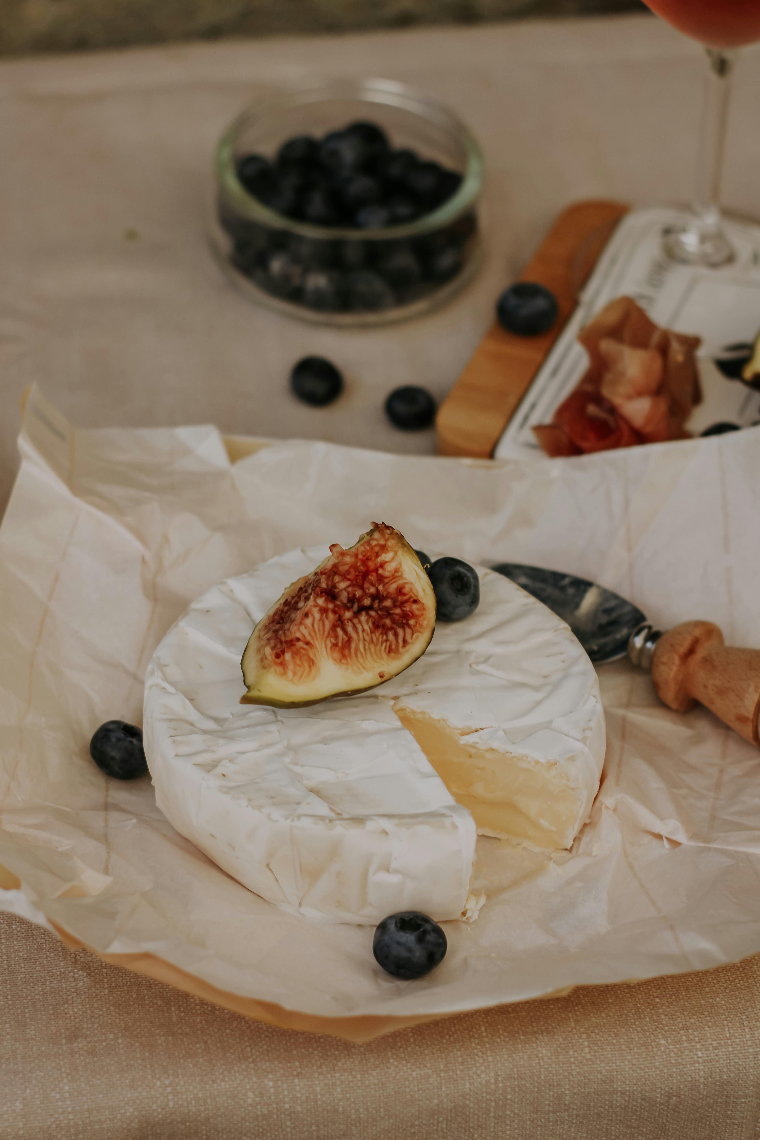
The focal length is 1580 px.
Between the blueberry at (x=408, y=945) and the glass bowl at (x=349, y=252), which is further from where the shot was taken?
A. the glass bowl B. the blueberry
A.
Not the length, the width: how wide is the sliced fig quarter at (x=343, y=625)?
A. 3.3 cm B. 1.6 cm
A.
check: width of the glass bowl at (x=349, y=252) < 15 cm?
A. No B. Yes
B.
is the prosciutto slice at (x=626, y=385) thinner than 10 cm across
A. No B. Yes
B.
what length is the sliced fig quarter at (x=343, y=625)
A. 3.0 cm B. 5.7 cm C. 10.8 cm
B.
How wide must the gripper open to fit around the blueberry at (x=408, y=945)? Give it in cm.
1.7 cm
